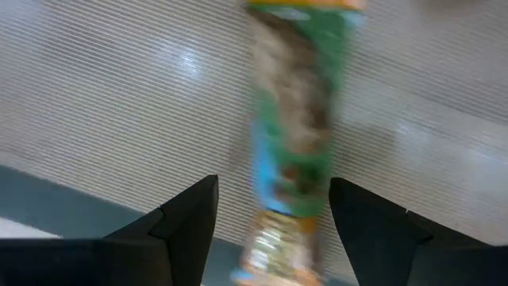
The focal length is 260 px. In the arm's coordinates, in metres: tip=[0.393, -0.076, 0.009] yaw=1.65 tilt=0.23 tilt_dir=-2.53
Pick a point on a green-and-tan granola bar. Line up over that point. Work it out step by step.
Green-and-tan granola bar: at (295, 135)
Where the gripper would land: (279, 190)
Gap right in the picture ≈ 0.006 m
Gap up in the picture ≈ 0.024 m
Picture right, in the arm's axes = (cos(yaw), sin(yaw)) = (cos(1.65), sin(1.65)) = (-0.079, 0.997)
Picture up, in the arm's axes = (-sin(yaw), cos(yaw)) = (-0.997, -0.079)
Move = gap right * picture right + gap up * picture up = 0.006 * (-0.079, 0.997) + 0.024 * (-0.997, -0.079) = (-0.024, 0.004) m
New position = tip + move = (0.393, -0.076) + (-0.024, 0.004) = (0.369, -0.072) m
Distance to move = sqrt((-0.024)^2 + 0.004^2) = 0.024 m
Lined up before the move (within 0.02 m)? 0.024 >= 0.02, so no
